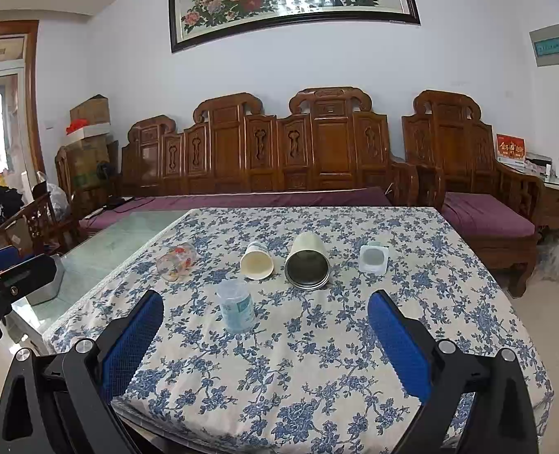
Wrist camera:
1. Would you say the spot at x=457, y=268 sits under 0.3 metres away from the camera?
No
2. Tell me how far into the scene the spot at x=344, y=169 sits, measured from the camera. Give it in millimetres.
Roughly 1483 millimetres.
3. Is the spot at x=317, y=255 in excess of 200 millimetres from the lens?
Yes
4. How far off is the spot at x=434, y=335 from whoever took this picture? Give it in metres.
0.336 metres from the camera.
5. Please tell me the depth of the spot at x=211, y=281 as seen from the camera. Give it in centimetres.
It's roughly 55.0 centimetres from the lens.
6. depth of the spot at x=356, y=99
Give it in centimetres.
Approximately 139.2 centimetres.
